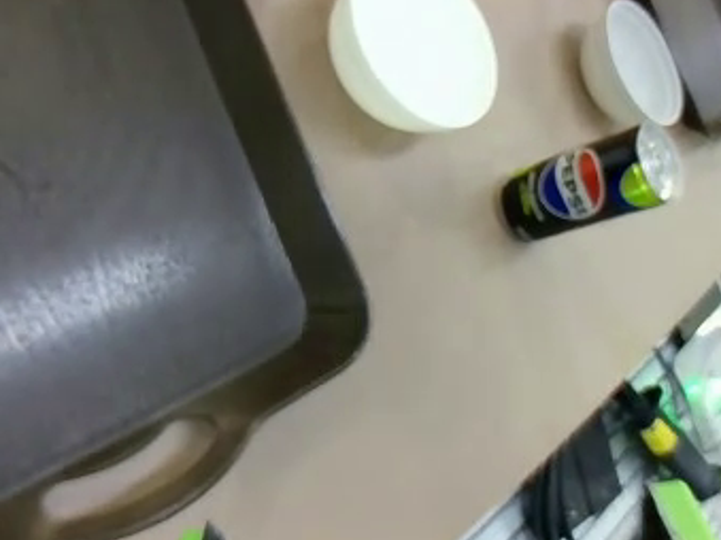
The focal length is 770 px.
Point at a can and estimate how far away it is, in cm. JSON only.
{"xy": [624, 173], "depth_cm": 43.1}
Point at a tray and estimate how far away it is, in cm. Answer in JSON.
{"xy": [32, 237], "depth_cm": 30.1}
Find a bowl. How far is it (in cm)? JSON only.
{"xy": [411, 43], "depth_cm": 42.9}
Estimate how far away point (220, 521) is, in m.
0.329
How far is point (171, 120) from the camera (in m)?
0.363
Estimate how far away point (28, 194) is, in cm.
30.4
